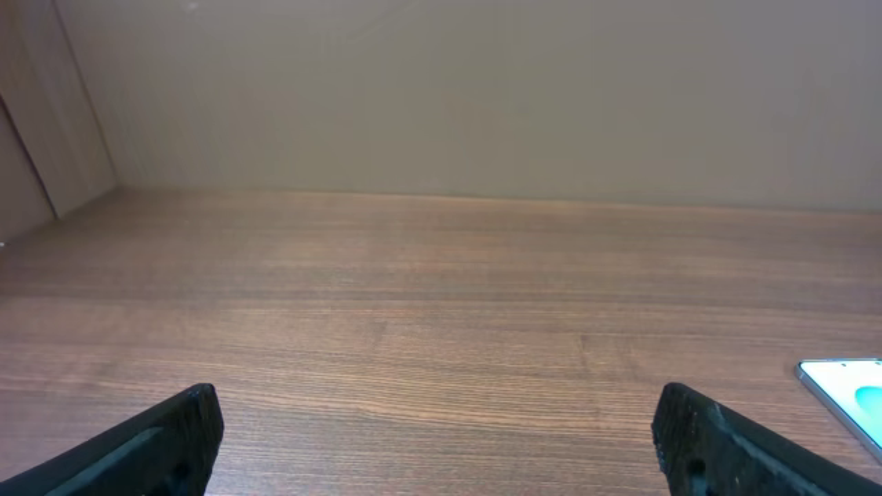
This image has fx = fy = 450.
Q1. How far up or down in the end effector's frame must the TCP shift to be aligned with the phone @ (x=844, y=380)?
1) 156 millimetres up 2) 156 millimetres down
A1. 2) 156 millimetres down

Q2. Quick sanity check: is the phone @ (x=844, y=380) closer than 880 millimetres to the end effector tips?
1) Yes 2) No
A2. 1) Yes

